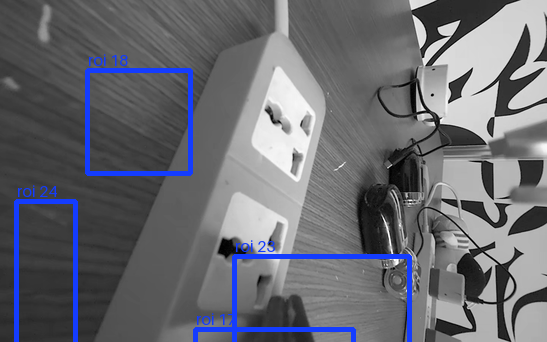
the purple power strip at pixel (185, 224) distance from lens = 76 millimetres
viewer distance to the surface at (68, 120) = 74 millimetres
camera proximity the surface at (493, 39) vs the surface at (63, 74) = The surface at (63, 74)
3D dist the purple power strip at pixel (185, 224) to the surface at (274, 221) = 32 millimetres
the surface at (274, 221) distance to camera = 93 millimetres
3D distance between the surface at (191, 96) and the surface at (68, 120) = 42 millimetres
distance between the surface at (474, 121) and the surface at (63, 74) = 880 millimetres
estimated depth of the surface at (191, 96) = 104 millimetres
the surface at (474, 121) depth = 690 millimetres
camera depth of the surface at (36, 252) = 69 millimetres
